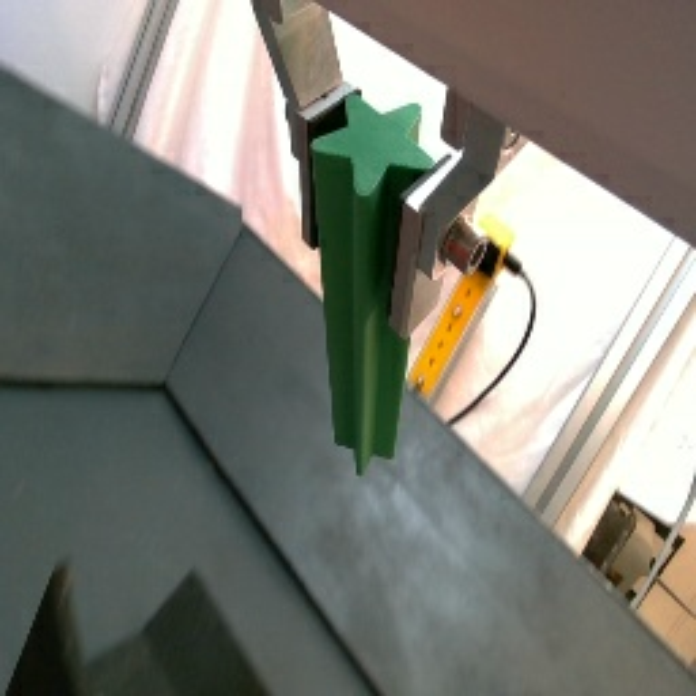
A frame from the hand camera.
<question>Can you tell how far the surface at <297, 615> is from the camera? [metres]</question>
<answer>0.367 m</answer>
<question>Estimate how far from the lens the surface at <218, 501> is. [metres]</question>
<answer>0.413 m</answer>
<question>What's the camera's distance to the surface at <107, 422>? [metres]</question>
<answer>0.395 m</answer>
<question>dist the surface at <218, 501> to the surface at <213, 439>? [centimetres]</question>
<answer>5.9 cm</answer>
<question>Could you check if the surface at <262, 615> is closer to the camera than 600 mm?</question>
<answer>yes</answer>
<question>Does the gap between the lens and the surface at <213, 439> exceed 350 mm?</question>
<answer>yes</answer>
